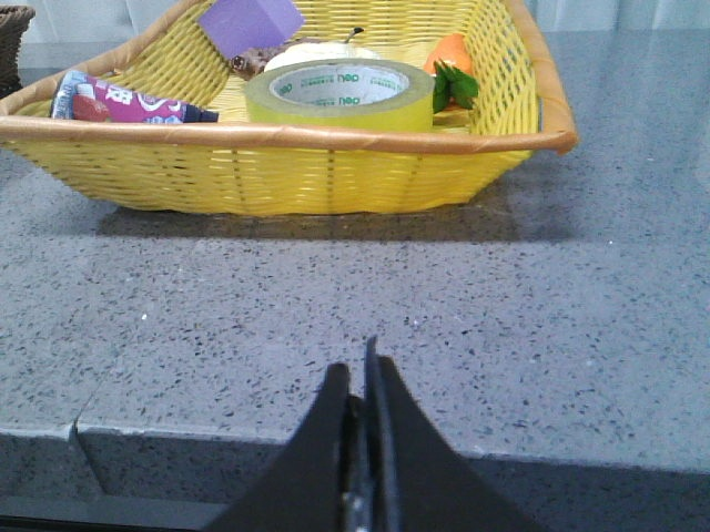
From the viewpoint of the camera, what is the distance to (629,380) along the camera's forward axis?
198mm

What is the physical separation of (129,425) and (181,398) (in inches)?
0.74

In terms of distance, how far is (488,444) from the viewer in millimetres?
177

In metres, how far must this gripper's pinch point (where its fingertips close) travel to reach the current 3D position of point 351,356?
0.098

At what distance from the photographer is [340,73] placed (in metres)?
0.361

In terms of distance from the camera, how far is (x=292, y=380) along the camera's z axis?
20.4 centimetres

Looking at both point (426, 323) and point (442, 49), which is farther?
point (442, 49)

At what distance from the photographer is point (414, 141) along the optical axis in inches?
9.61

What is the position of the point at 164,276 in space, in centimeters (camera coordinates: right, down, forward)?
(-9.0, 1.1, 26.4)

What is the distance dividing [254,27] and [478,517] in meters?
0.476

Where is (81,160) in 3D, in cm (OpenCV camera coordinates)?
(-13.5, -4.7, 27.6)

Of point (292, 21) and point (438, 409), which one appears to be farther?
point (292, 21)

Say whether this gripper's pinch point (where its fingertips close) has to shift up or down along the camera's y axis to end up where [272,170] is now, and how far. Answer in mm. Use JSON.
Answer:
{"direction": "up", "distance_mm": 72}

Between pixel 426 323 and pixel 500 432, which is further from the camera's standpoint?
pixel 426 323

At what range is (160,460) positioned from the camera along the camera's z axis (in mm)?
192

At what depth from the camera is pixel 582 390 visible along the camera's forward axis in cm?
19.5

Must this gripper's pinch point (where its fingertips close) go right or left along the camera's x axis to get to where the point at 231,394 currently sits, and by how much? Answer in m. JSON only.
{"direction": "left", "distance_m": 0.047}

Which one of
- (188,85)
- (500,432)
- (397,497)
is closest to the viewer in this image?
(397,497)

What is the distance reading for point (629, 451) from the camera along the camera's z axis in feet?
0.569

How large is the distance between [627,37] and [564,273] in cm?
51.8

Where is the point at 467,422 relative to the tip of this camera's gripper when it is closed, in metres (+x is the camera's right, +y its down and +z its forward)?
(0.036, 0.025, 0.068)

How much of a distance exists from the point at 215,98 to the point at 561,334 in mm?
359

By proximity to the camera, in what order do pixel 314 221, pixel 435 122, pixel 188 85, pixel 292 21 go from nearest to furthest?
1. pixel 314 221
2. pixel 435 122
3. pixel 188 85
4. pixel 292 21

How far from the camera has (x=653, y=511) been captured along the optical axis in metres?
0.177

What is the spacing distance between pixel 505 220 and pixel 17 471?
24.6 centimetres

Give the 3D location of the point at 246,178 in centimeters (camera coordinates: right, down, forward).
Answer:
(-5.2, -3.7, 27.3)

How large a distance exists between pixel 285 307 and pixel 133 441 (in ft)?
0.264
